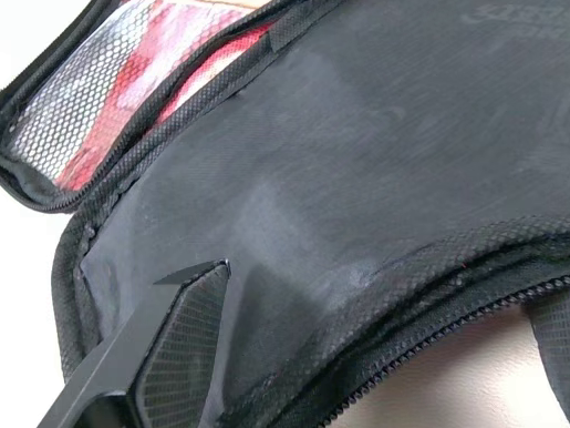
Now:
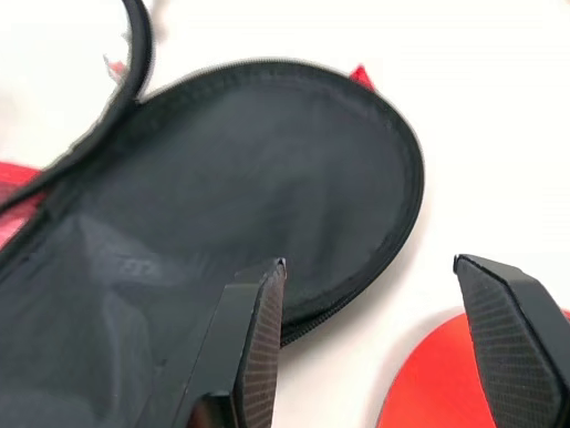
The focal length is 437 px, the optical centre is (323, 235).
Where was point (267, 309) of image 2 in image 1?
on the gripper
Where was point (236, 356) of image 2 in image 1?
on the gripper
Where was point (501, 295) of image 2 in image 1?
on the gripper
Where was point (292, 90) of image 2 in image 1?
out of view
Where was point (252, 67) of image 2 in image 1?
out of view
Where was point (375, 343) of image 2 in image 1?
out of view
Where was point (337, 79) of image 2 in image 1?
out of view
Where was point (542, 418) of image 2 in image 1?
on the gripper
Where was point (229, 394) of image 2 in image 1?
on the gripper
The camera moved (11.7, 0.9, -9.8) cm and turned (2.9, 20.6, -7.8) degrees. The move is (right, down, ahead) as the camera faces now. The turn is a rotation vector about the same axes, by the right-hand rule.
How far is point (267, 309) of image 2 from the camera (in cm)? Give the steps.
Match in image 1: it moves with the camera, so can't triangulate
Depth by eye ≈ 8.0 cm
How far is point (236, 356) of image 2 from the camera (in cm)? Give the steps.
Match in image 1: it moves with the camera, so can't triangulate
Depth by eye ≈ 6.6 cm
